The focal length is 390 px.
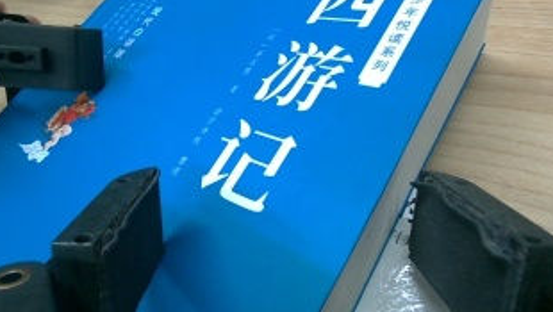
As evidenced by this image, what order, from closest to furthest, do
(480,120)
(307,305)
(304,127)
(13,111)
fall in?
1. (307,305)
2. (304,127)
3. (480,120)
4. (13,111)

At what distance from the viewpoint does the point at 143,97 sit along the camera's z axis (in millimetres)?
125

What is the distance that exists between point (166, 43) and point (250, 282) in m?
0.10

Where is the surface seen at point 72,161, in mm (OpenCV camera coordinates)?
(-65, 2, 119)

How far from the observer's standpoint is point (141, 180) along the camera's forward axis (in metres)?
0.08

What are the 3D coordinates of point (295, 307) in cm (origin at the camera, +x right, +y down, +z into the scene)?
(0.3, 2.7, 6.9)

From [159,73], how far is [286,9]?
0.05 metres

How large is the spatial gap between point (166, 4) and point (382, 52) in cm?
11.0

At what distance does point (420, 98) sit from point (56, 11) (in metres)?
0.34

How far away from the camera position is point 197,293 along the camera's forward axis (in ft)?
0.25

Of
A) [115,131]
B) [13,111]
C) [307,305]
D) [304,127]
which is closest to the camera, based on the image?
[307,305]

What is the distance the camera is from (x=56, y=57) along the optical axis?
5.39 inches

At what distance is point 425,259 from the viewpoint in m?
0.09

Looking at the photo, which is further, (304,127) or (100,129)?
(100,129)

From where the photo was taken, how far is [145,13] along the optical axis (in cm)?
16.9

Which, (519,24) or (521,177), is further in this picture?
(519,24)

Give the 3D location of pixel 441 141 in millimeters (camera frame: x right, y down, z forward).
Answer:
(58, -5, 141)

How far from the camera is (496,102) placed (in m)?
0.14

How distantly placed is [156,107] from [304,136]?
53mm

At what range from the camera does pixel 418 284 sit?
107 mm

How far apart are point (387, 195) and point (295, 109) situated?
30 mm

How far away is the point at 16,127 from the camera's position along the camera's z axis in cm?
15.1

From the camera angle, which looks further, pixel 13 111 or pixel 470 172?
pixel 13 111
